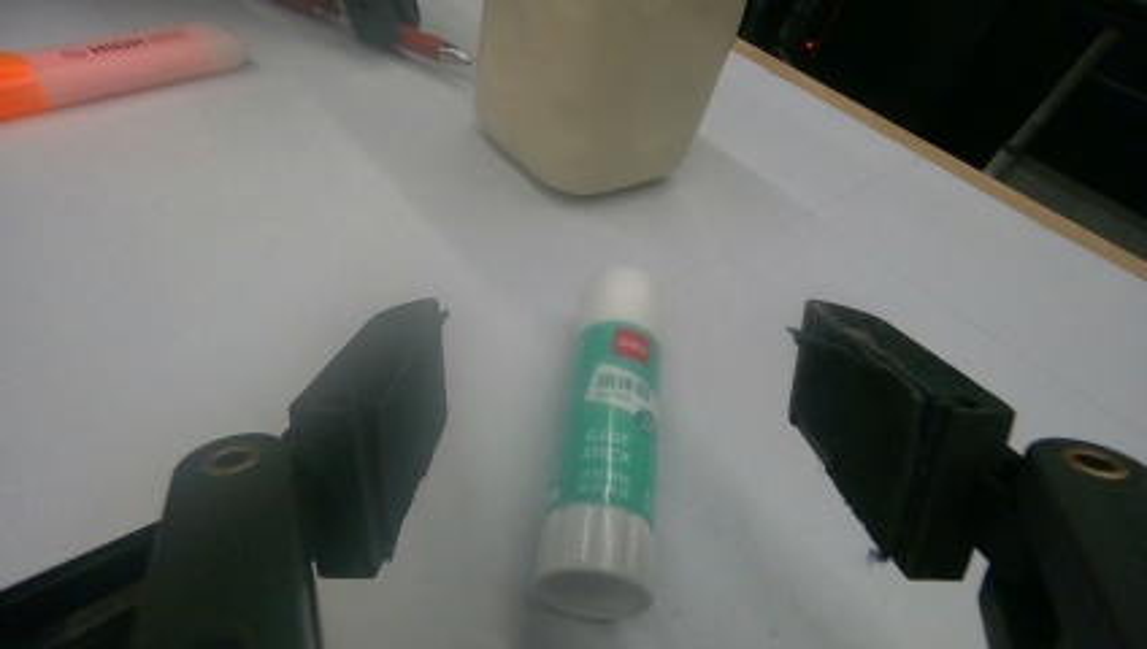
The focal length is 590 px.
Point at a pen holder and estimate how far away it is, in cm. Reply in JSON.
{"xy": [599, 68], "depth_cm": 20.2}
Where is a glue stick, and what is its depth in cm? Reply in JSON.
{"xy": [596, 547], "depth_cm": 11.8}
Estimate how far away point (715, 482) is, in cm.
16.3
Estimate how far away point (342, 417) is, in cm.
6.5
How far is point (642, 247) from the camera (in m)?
0.236
